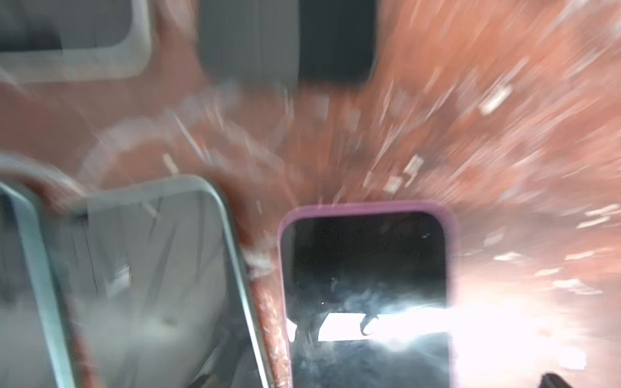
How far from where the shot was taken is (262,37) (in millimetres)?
149

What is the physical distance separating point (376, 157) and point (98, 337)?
0.475 ft

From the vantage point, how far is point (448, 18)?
0.454 ft

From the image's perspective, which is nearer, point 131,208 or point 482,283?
point 482,283

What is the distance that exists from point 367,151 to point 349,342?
0.267 feet

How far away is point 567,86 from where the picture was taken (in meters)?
0.13

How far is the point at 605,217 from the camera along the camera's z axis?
0.13 metres

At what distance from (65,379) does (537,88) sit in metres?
0.24

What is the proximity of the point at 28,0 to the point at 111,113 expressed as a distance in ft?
0.15

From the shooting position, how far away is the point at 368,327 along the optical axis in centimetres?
15.9

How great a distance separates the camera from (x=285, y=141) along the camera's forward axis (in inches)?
6.16

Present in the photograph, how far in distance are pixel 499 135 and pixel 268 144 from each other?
99 millimetres

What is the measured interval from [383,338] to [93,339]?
0.13 meters

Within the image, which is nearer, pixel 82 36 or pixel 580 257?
pixel 580 257

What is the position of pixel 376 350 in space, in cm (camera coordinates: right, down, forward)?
(3.1, 6.7, 15.9)

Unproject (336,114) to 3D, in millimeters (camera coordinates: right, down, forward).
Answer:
(12, -31, 151)

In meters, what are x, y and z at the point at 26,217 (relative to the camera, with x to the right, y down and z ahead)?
(-0.112, 0.009, 0.169)

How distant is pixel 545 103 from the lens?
0.13 m

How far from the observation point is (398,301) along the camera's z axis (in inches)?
6.09

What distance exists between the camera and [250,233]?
16.3 cm
